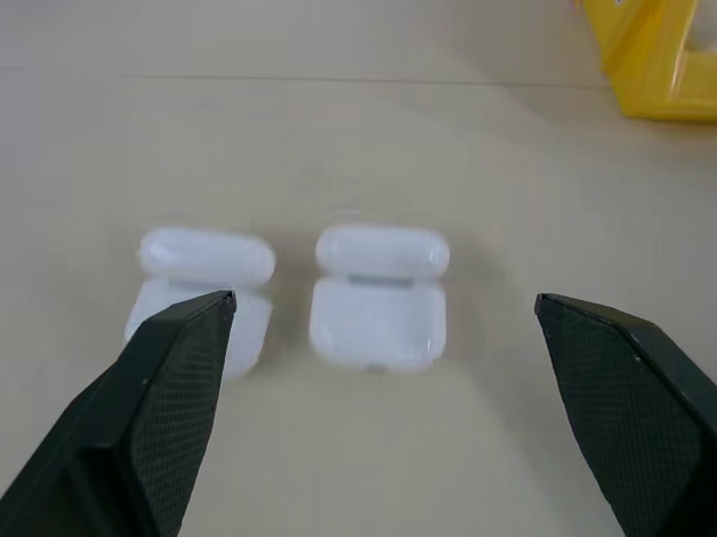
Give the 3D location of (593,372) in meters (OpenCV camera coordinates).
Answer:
(0.041, 0.018, 0.078)

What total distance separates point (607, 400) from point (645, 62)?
24.4 cm

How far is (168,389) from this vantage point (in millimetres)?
66

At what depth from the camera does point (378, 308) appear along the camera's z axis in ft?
0.55

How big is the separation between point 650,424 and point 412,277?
11.4 centimetres

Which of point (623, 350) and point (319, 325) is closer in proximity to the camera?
point (623, 350)

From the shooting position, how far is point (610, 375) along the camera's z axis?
0.07 metres

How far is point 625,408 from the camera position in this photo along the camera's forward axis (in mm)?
70

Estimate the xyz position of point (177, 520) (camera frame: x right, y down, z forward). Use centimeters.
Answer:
(-2.8, 3.9, 6.9)

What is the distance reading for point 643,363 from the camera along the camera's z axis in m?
0.07

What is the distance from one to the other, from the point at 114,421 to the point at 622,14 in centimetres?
30.8

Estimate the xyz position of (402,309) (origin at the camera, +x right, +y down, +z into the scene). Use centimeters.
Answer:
(1.6, 1.5, 16.7)

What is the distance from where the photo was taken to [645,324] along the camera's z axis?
2.89 inches

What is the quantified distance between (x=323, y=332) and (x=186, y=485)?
0.09 metres

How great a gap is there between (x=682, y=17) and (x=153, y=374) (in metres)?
0.28

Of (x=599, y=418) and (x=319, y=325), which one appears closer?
(x=599, y=418)

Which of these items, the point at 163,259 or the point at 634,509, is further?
the point at 163,259

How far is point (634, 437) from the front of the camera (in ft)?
0.22

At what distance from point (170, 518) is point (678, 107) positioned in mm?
298

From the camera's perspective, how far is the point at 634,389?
0.222ft

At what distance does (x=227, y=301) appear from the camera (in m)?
0.10
